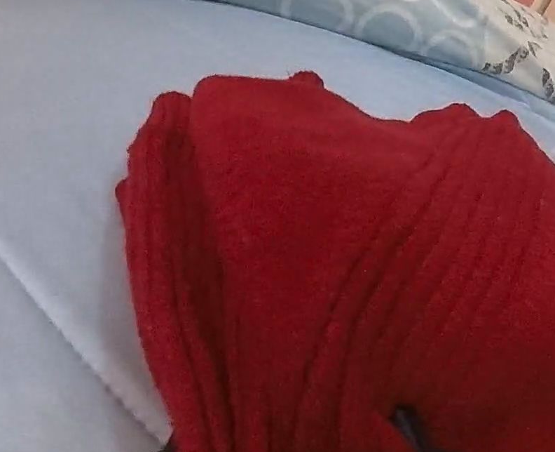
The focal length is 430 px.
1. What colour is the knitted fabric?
The knitted fabric is red.
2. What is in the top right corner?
Patterned fabric, possibly a pillow
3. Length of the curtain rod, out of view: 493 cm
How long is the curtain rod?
The curtain rod is 493 cm long.
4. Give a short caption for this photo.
Ribbed garment on a bed
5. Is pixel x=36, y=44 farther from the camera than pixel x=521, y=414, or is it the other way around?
pixel x=36, y=44
